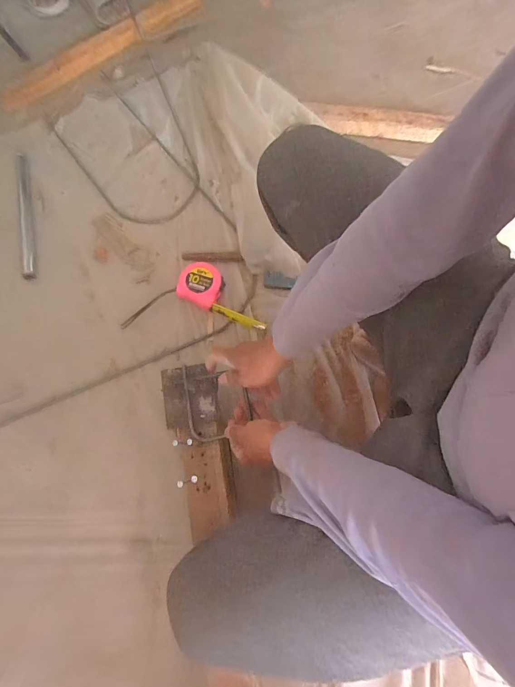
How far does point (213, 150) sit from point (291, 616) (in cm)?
87.6

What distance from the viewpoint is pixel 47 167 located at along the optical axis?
0.785m

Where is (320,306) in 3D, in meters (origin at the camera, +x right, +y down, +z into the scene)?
(0.068, -0.040, 0.366)

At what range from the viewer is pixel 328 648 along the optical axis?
0.973 ft

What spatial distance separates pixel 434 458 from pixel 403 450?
3.3cm

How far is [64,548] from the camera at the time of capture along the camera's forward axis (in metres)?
0.535

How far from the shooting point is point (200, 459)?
1.677ft

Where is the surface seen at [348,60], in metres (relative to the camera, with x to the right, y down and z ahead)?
(0.269, -0.834, 1.002)

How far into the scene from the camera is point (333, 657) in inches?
11.70

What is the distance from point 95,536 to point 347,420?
0.454 m

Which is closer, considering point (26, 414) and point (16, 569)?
point (16, 569)

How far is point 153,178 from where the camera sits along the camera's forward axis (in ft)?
2.653

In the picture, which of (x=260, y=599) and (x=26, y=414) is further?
(x=26, y=414)

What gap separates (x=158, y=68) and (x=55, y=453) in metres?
1.009

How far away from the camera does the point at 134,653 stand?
48.7cm

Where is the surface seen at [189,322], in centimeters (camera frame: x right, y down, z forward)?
(-13.4, -4.1, 66.8)

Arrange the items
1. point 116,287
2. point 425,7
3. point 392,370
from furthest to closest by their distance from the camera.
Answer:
1. point 425,7
2. point 116,287
3. point 392,370

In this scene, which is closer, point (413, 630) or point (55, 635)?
point (413, 630)

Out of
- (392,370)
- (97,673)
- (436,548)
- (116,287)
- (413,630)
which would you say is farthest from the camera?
(116,287)

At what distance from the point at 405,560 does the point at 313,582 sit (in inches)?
4.20

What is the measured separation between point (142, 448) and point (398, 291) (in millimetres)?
495

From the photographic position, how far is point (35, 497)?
22.22 inches

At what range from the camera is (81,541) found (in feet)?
1.761
